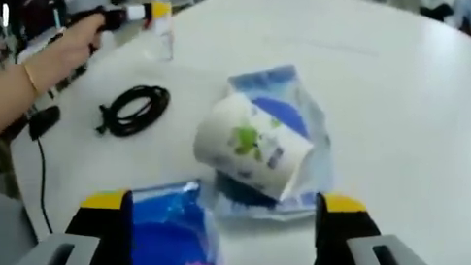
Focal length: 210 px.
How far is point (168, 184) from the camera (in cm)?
19.9
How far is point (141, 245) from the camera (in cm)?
14.0
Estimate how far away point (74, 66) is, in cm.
23.5
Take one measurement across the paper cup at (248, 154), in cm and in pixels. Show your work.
True span ≈ 5.7 cm
Edges: (233, 177), (275, 118)
Apparent span = √((275 - 233)² + (177 - 118)²) = 72 px
